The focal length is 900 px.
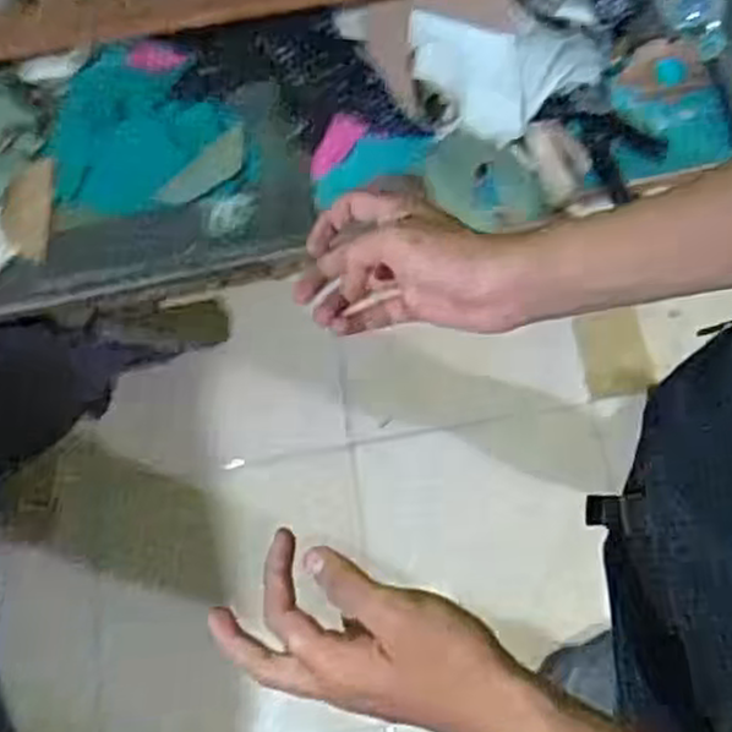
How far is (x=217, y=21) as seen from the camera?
78.0cm

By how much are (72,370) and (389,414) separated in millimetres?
503

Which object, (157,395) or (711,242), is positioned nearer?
(711,242)

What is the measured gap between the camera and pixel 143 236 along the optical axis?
97.8 cm

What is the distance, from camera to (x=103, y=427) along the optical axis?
1602 mm

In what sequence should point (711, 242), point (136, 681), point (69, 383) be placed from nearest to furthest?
1. point (711, 242)
2. point (69, 383)
3. point (136, 681)

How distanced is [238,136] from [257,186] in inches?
2.36

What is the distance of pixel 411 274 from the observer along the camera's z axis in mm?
527

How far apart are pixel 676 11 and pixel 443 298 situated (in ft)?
2.078

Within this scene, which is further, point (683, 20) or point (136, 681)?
point (136, 681)

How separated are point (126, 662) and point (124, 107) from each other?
37.83 inches

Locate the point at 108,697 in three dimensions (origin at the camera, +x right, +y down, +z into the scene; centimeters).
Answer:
(-39.1, 50.2, 158.6)

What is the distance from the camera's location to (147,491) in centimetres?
159.5

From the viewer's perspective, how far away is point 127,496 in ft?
5.192

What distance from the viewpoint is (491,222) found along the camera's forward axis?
3.196 feet

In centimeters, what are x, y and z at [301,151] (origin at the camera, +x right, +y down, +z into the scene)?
(-7.1, -24.0, 99.6)

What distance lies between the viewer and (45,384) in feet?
4.714

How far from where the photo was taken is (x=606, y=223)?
1.634 feet

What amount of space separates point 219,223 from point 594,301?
22.07 inches

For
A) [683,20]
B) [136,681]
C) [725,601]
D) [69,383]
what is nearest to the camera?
[725,601]

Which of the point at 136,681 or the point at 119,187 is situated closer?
the point at 119,187

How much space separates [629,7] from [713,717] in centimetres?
75.5

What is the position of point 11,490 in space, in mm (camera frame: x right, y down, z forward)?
(-533, 177, 1518)
